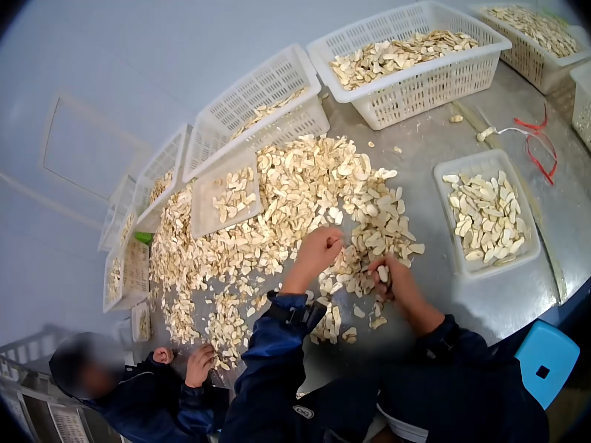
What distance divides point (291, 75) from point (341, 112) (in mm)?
319

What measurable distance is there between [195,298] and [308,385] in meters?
0.537

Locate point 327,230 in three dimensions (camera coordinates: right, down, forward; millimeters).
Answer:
(68, 20, 479)

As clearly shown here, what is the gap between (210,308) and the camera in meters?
0.703

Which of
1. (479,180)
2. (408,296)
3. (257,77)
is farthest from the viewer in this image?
(257,77)

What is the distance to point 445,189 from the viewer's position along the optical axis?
1.357 feet

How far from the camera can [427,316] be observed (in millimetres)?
308

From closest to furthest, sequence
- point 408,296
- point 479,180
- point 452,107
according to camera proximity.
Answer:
point 408,296 < point 479,180 < point 452,107

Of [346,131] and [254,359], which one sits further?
[346,131]

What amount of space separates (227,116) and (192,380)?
106.1cm

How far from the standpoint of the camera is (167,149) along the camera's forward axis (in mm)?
1078

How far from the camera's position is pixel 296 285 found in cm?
41.1

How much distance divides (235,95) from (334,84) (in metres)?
0.548

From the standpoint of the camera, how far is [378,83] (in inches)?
15.95

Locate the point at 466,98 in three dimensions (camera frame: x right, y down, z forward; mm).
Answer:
(501, -360, 447)

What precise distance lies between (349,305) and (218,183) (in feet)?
1.727

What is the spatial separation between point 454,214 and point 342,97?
0.351 metres

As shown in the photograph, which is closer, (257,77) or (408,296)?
(408,296)

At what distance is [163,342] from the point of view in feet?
2.677

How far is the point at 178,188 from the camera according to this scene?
32.03 inches

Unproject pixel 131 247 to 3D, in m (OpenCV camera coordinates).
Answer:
(-0.939, 0.149, 1.041)

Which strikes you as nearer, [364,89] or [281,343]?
[281,343]

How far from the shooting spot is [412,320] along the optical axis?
1.069ft
